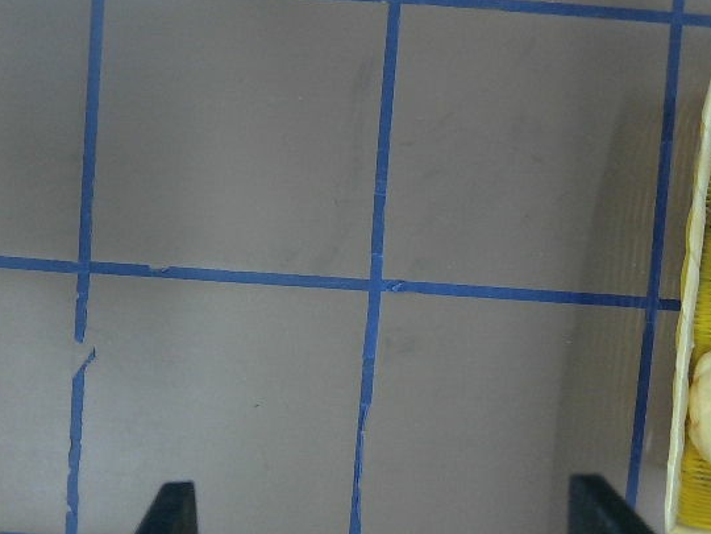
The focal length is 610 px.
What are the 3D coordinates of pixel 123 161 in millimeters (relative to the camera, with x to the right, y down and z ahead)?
(-191, -87, 497)

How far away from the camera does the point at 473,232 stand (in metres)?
0.515

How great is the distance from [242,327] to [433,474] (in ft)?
0.673

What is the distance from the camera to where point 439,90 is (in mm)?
507

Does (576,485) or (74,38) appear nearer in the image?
(576,485)

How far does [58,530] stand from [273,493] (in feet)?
0.611

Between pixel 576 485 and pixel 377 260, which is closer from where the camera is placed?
pixel 576 485

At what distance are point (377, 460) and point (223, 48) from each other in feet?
1.203

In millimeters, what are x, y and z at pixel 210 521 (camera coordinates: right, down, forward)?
(-124, 217, 515)

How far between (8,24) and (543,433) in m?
0.558

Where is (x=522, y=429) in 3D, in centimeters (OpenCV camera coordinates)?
(14.2, 13.8, 52.6)

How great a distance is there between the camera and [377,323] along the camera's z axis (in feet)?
1.688

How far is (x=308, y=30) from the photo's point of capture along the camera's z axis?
499 mm

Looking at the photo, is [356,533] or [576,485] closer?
[576,485]

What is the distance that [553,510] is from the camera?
20.90 inches

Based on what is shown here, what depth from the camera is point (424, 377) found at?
51.9 centimetres

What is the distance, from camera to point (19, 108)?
49.0cm

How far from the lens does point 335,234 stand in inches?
20.03

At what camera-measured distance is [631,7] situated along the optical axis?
20.17 inches

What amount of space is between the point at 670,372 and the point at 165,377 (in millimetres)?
429

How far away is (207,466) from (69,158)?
281 millimetres
